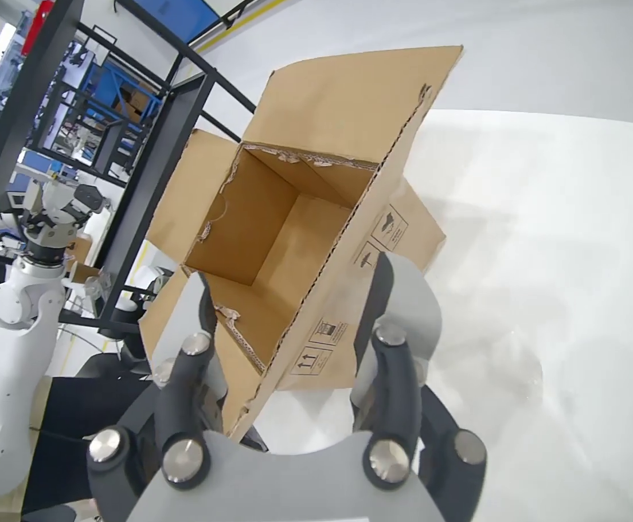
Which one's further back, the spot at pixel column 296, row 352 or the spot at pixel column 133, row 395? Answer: spot at pixel column 133, row 395
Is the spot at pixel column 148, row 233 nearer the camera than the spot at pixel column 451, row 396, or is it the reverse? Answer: spot at pixel column 451, row 396
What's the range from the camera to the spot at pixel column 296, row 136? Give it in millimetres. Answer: 348
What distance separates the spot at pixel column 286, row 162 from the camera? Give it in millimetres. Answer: 398
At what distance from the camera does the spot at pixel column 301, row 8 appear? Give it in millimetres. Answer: 2140
